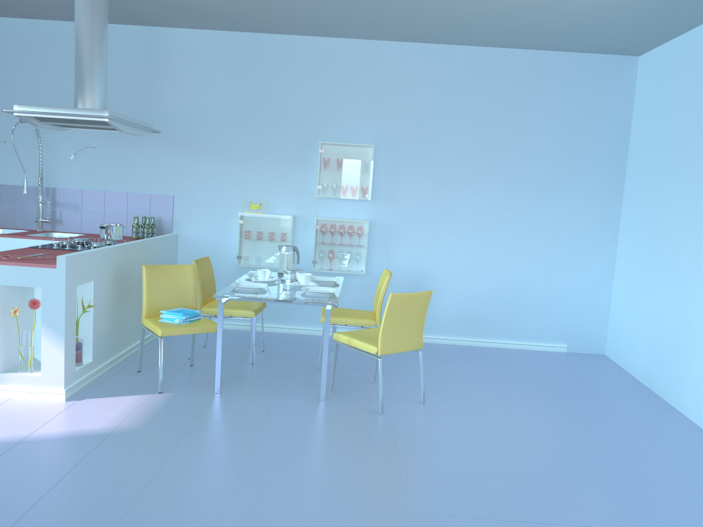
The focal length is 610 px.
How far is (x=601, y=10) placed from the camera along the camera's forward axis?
3.90m

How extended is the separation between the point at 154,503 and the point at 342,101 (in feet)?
11.8

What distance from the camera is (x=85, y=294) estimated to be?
3.63 meters

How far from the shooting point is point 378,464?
9.21 ft

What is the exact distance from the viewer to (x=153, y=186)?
17.0 feet

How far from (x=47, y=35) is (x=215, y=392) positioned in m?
3.48

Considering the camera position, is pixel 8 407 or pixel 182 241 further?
pixel 182 241

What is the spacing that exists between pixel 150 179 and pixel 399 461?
135 inches

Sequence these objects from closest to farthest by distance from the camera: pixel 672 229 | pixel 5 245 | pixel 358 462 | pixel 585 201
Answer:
pixel 358 462
pixel 672 229
pixel 5 245
pixel 585 201

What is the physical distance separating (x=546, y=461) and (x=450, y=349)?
2.12 m

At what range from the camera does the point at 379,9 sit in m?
4.17

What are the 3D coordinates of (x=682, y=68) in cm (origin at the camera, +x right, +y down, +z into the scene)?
(228, -134, 420)

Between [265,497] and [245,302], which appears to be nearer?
[265,497]

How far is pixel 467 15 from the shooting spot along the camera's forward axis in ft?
13.7

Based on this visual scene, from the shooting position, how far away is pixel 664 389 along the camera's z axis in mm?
4082

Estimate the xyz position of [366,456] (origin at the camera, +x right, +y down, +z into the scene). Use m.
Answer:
(0.07, 0.92, 2.89)

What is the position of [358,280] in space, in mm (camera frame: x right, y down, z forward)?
(56, 150, 5228)

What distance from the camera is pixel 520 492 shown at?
263cm

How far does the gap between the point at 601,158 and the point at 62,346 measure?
168 inches

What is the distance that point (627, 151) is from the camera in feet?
16.6

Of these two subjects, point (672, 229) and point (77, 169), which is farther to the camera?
point (77, 169)

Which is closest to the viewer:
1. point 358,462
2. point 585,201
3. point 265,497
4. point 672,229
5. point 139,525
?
point 139,525

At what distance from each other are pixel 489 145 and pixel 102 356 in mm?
3378
